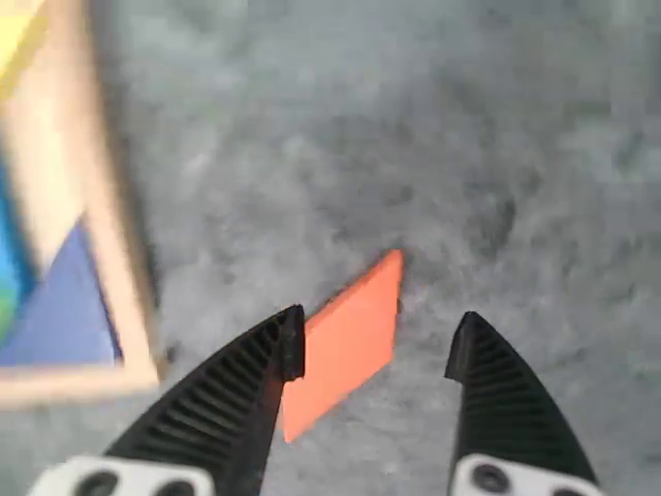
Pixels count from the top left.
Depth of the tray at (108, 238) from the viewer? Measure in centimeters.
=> 15.0 cm
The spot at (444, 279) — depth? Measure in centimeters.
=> 14.9 cm
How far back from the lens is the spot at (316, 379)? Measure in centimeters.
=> 15.6 cm
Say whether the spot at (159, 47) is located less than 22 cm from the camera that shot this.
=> yes
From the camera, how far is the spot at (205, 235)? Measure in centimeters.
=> 15.0 cm
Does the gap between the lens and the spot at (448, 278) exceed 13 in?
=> no
